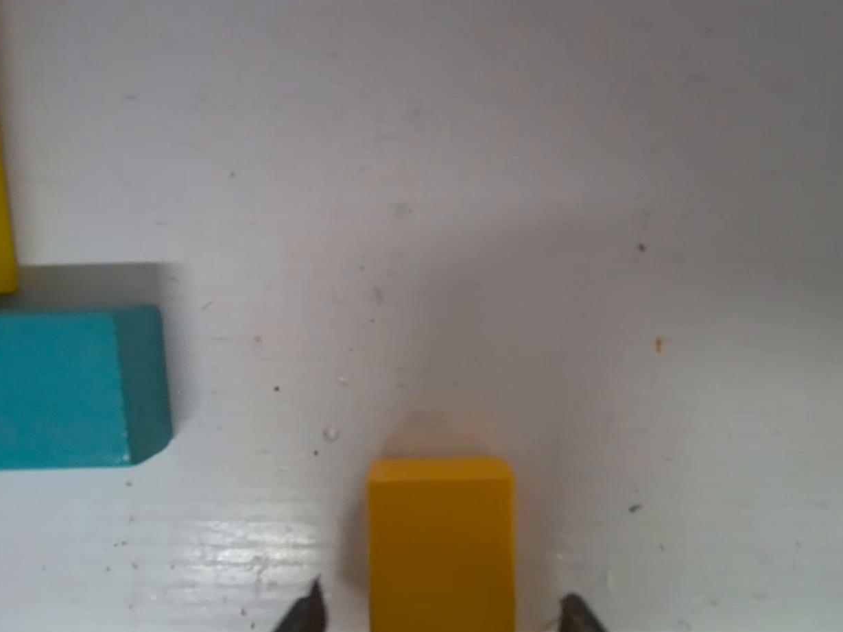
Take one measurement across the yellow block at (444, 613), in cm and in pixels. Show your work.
Real span ≈ 2.6 cm
Edges: (370, 615), (514, 613)
Span in the image = √((514 − 370)² + (615 − 613)²) = 144 px
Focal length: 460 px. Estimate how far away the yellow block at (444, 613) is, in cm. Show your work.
Distance = focal length × real span ÷ span in the image = 460 × 2.6 ÷ 144 = 8.3 cm
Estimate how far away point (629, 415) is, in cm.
10.3
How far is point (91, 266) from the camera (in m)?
0.09
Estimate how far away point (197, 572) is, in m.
0.10
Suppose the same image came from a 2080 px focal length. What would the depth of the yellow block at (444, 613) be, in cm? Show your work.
Distance = focal length × real span ÷ span in the image = 2080 × 2.6 ÷ 144 = 37.6 cm
